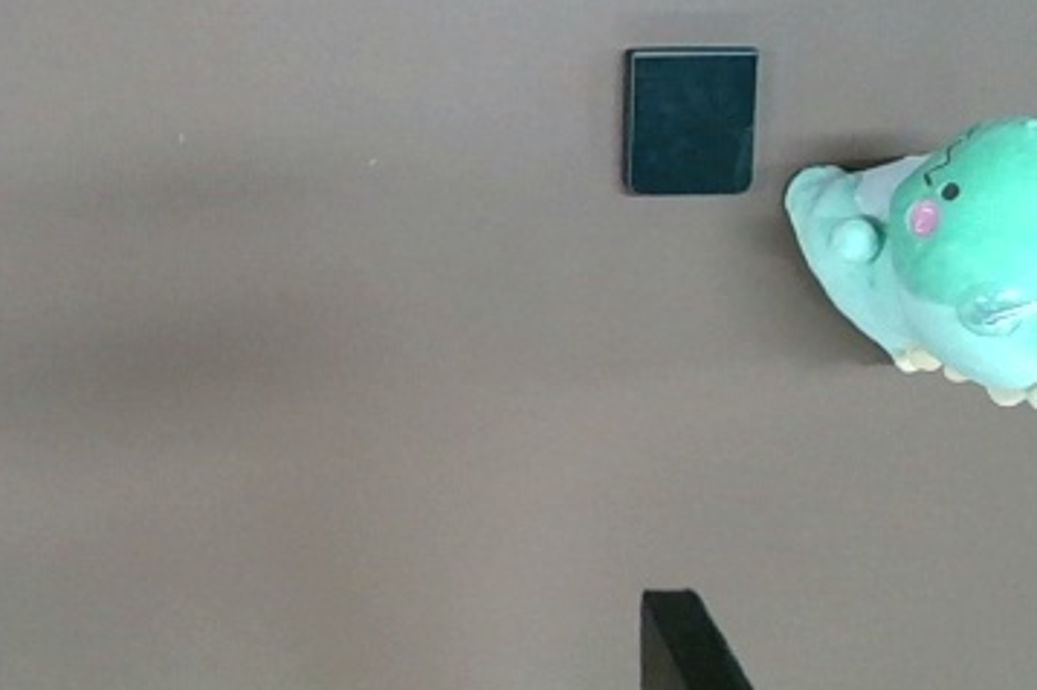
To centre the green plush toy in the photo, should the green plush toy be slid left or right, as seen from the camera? left
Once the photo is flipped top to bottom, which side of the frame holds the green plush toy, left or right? right
